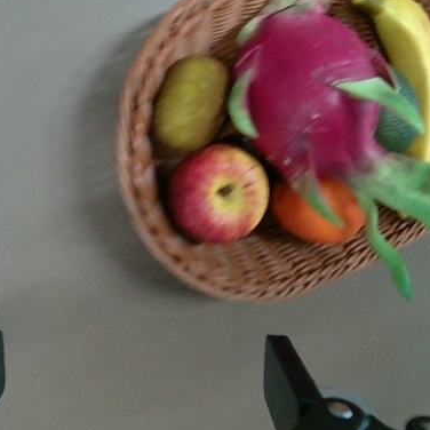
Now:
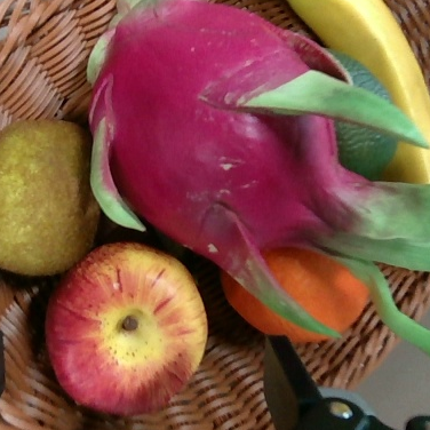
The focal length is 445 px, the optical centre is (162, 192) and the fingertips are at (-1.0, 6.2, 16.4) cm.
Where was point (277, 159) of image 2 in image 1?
[343, 121]
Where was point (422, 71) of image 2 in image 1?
out of view
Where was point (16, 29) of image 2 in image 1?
[218, 0]
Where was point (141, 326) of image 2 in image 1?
[232, 193]
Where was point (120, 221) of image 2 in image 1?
[243, 130]
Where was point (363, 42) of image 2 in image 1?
[415, 67]
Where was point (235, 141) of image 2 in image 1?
[323, 104]
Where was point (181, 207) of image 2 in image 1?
[280, 132]
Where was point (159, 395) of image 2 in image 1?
[230, 234]
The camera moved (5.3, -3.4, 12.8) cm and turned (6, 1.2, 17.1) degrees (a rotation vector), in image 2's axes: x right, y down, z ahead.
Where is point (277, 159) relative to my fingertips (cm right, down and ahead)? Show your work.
In image 1: (343, 121)
Lens distortion: small
Without the rotation = (343, 121) rotated by (-6, -1.2, -17.1) degrees = (308, 121)
Shift in y = 121 − 159 = -38 px
Pixels from centre = 121 − 192 = -71 px
Depth = (focal length × move down − pixels from centre × move ahead) / shift = (445 × (-3.4) − (-71) × 12.8) / (-38) = (-1513 − (-908.8)) / (-38) = -604.2 / (-38) = 15.9 cm
Right of the camera = (x − centre x) × depth / focal length = (277 − 162) × 15.9 / 445 = 4.1 cm
Down from the camera = (y − centre y) × depth / focal length = (159 − 192) × 15.9 / 445 = -1.2 cm
From the fingertips = (right, down, depth) − fingertips = (4.1, -1.2, 15.9) − (-1.0, 6.2, 16.4) = (5.1, -7.4, -0.5) cm
Is that point where the fingertips would close? no
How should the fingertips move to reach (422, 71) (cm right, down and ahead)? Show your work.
In image 1: out of view, so can't triangulate
Depth ≈ 28.6 cm
Right of the camera ≈ 16.9 cm
Down from the camera ≈ -7.9 cm
From the fingertips = (right, down, depth) − fingertips = (16.9, -7.9, 28.6) − (-1.0, 6.2, 16.4) = (17.9, -14.1, 12.2) cm
Is that point where the fingertips would close? no
